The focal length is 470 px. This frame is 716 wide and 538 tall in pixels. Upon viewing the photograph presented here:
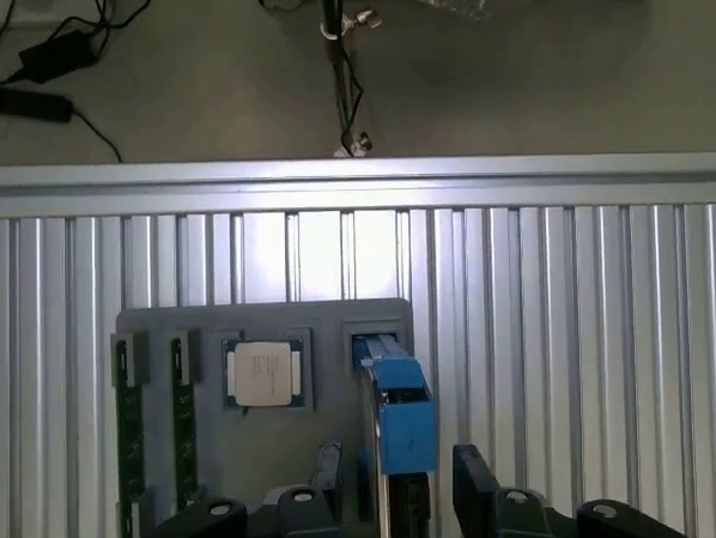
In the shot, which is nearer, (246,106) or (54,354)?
(54,354)

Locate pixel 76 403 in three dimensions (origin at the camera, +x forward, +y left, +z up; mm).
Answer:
(331, 200, -95)

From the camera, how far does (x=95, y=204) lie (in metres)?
0.34

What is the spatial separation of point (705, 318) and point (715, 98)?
1.20 meters

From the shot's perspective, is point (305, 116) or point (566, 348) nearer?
point (566, 348)

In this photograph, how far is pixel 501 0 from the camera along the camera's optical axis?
109.7 centimetres

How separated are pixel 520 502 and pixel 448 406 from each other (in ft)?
0.76

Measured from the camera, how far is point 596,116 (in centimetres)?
120.4

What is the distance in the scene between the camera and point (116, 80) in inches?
47.21

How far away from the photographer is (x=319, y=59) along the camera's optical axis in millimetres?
1210

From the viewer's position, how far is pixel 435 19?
3.984 ft

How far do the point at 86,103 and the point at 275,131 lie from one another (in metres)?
0.49

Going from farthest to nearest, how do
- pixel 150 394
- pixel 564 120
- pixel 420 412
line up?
1. pixel 564 120
2. pixel 150 394
3. pixel 420 412

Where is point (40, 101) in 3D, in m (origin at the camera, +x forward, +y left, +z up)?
(1.181, 0.799, 0.422)

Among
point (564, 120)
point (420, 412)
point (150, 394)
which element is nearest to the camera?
point (420, 412)

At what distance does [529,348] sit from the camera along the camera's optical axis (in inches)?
13.07

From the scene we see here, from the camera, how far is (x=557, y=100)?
1205mm

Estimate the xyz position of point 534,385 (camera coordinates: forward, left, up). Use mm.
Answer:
(331, -125, -82)

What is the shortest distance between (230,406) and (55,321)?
0.14 metres

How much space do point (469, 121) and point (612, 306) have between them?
95.9 cm

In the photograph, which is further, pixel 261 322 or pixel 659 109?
pixel 659 109

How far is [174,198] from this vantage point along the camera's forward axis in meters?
0.34

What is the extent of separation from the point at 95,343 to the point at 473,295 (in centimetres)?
27.1
